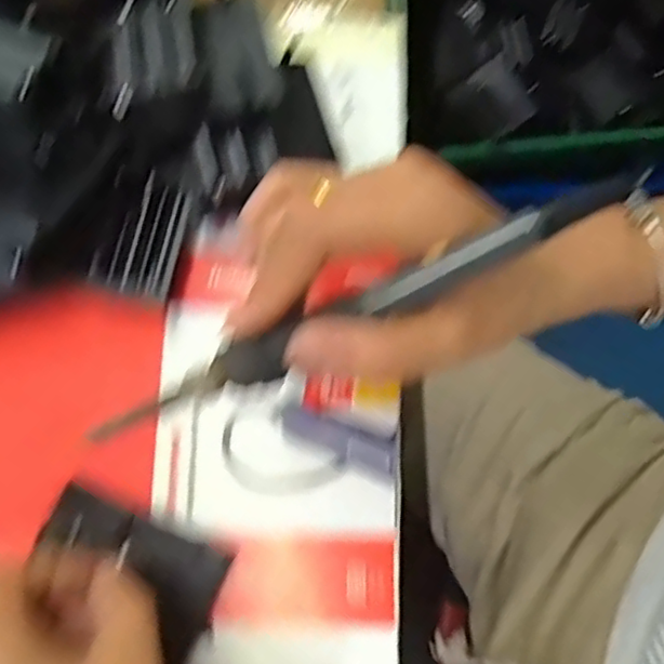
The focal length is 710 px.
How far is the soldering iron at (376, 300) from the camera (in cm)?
23.9
